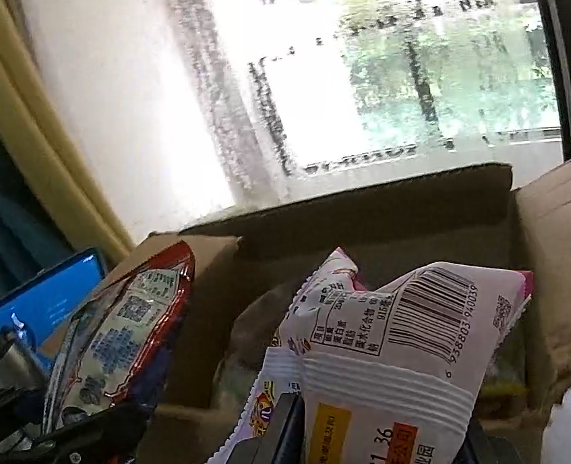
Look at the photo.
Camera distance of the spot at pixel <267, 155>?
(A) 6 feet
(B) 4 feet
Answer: A
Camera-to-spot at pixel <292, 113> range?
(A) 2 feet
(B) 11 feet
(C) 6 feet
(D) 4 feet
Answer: C
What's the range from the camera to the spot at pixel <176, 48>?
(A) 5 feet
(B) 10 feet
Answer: A
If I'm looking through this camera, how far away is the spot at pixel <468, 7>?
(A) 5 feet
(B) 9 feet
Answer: A
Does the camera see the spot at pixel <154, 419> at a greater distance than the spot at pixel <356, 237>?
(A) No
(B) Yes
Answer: A
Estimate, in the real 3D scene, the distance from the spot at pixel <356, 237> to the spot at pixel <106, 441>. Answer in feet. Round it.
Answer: 1 foot
